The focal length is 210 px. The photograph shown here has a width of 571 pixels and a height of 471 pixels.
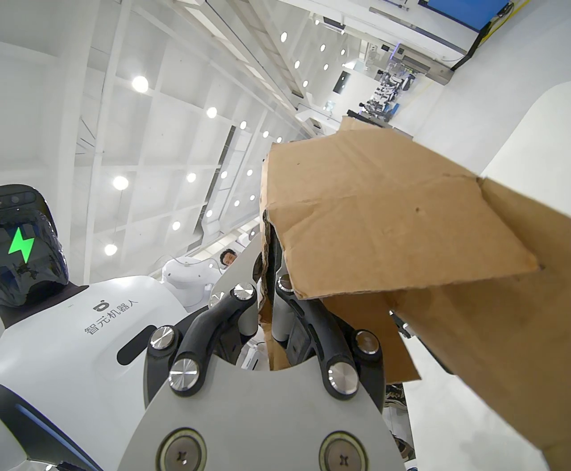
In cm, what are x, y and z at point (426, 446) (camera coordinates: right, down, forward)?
(21.8, 27.8, 25.0)

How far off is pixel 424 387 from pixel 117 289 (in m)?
0.524

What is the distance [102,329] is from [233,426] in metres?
0.329

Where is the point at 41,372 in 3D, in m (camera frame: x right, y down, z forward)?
(-0.271, 0.167, 0.250)

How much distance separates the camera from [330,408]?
0.200 feet

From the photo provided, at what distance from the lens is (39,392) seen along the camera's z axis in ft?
0.778

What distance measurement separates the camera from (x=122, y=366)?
289mm

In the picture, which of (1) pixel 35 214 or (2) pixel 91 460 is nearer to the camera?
(2) pixel 91 460

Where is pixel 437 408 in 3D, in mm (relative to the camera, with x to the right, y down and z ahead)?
(244, 240, 268)

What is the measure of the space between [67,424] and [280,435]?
0.330m

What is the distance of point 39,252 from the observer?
1.273 feet

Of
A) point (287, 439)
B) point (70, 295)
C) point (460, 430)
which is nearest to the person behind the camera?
point (287, 439)

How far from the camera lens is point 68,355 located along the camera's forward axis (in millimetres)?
267

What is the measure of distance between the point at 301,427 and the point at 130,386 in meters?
0.326

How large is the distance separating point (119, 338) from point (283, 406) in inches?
13.06

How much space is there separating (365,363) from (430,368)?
1.244 ft

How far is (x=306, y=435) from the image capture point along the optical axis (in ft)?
0.190

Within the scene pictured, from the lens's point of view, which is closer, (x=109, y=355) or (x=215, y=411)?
(x=215, y=411)

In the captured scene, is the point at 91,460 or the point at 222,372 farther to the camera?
the point at 91,460

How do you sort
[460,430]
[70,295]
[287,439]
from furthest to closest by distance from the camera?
[70,295] > [460,430] > [287,439]

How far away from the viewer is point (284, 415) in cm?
6.1

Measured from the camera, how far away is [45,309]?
1.102 ft

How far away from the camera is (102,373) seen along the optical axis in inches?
10.67
